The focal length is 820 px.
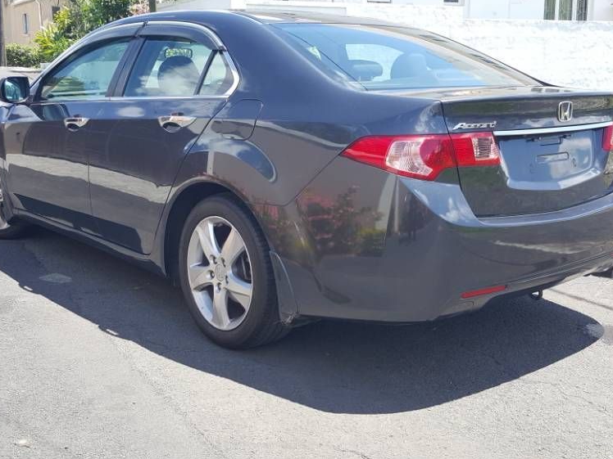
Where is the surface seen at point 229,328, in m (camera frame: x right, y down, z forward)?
(-0.38, 0.49, 4.05)

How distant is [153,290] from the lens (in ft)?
16.8

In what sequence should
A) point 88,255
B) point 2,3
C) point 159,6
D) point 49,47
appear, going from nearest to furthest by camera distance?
point 88,255 < point 159,6 < point 49,47 < point 2,3

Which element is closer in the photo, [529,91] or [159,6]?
[529,91]

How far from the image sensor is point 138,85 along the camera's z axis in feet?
15.5

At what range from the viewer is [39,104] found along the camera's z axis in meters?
5.54

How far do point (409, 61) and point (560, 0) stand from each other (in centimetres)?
2012

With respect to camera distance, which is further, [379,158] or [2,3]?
[2,3]

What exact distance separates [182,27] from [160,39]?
21 centimetres

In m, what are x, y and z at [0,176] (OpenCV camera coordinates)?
(-2.22, -0.39, 5.98)

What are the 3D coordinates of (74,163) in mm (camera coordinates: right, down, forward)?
(-1436, -410, 5076)

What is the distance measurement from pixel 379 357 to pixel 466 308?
734 mm

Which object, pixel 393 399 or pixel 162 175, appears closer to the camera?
pixel 393 399

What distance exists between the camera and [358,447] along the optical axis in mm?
3199

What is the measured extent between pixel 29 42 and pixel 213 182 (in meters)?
43.1

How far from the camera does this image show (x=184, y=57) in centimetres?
446

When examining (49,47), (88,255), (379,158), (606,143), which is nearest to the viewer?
(379,158)

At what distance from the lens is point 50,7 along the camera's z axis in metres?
40.8

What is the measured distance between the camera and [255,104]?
3.90 m

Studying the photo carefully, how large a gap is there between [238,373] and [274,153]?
106cm

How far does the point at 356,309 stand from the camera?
3.53 m

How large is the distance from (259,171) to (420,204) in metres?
0.83

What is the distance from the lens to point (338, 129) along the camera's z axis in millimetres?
3497
